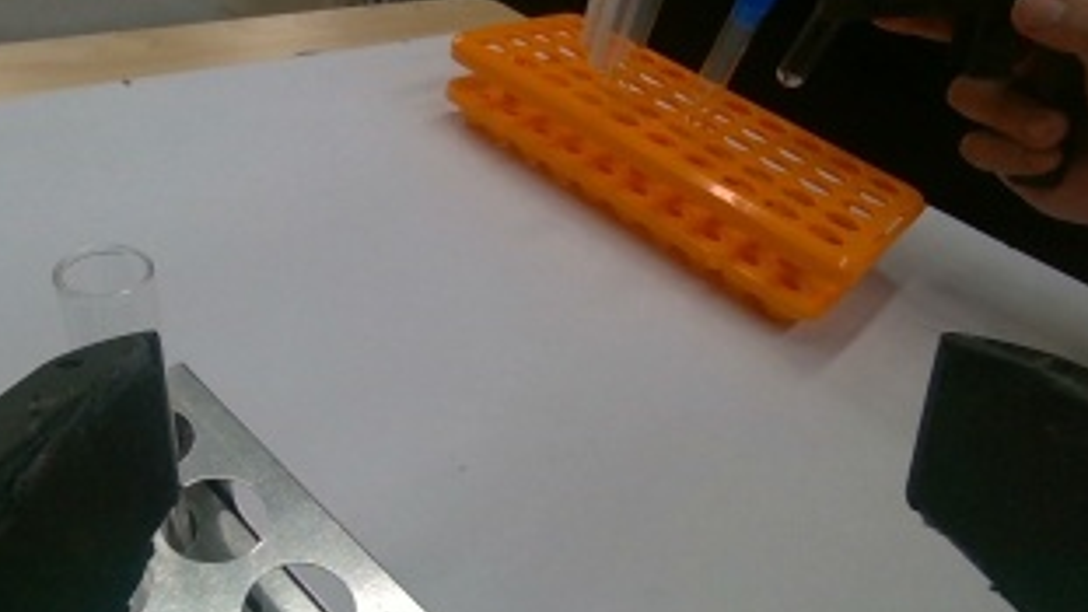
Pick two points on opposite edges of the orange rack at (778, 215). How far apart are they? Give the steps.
Actual span ≈ 23.6 cm
Edge pixels: (456, 46), (870, 266)
Apparent span = sqrt((870 - 456)^2 + (266 - 46)^2) = 469 px
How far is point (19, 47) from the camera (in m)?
0.436
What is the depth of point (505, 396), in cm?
28.5
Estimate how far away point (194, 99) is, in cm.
39.7
